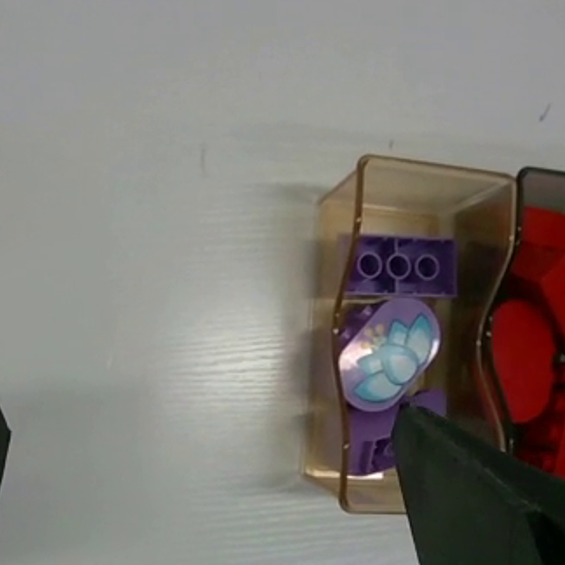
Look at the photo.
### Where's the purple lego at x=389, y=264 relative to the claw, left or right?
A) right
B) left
A

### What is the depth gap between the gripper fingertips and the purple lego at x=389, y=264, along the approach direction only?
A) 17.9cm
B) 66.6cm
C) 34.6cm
A

